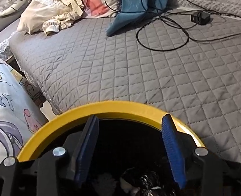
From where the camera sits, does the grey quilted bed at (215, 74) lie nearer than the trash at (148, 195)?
No.

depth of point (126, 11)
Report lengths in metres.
0.672

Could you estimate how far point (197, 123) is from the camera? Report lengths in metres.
0.301

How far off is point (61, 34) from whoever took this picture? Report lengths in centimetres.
78.9

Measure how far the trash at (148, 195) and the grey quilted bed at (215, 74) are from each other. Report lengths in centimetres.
30.9

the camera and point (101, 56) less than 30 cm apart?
No.

